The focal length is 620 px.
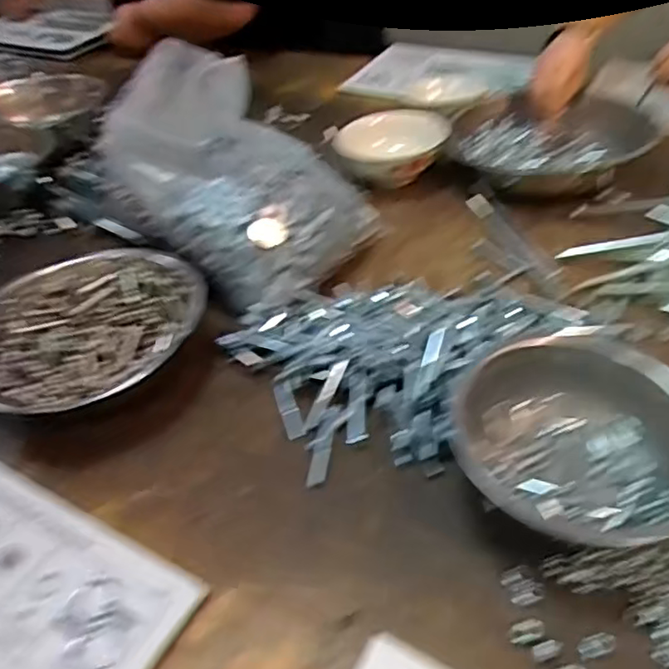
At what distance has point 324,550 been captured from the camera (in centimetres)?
45.2

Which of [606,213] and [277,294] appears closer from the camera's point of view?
[277,294]

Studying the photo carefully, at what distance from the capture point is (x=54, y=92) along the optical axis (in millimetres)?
1106

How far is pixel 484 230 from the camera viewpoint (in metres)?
0.763

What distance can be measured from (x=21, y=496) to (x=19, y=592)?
0.282 feet

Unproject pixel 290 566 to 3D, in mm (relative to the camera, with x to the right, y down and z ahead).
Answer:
(-32, 165, 441)

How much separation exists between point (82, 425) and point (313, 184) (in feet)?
1.077

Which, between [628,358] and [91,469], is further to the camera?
[91,469]

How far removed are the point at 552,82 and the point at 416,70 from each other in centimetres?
41.1

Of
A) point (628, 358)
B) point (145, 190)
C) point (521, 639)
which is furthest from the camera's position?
point (145, 190)

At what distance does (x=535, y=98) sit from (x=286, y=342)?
0.539 meters

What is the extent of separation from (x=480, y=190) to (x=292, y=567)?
56.1cm

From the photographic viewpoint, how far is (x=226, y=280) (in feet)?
2.046

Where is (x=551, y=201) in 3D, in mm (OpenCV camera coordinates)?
(271, -166, 776)

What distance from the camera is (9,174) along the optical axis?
0.866 m

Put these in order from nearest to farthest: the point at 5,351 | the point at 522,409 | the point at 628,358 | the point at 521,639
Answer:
the point at 521,639
the point at 628,358
the point at 522,409
the point at 5,351

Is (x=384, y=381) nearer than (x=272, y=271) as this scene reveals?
Yes

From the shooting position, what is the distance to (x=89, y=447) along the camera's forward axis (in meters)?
0.548

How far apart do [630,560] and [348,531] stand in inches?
7.67

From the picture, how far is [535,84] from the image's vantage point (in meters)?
0.866

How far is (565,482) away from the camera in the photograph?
45.2 cm

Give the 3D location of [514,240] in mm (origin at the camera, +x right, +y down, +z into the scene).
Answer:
(209, -109, 722)

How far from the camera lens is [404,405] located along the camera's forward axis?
0.517 meters
